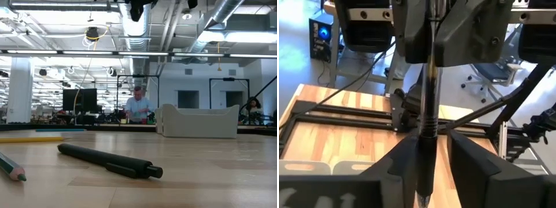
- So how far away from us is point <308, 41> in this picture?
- Roughly 2.62 m.
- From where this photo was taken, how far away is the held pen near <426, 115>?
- Roughly 0.09 m.
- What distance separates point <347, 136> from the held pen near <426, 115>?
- Roughly 0.54 m.
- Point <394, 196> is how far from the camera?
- Roughly 0.05 m.
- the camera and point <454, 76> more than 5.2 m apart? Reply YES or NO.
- NO.
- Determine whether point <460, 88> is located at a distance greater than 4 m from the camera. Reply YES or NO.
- NO.
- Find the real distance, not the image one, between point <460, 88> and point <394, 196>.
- Roughly 2.91 m.
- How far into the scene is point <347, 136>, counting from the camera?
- Roughly 0.58 m.
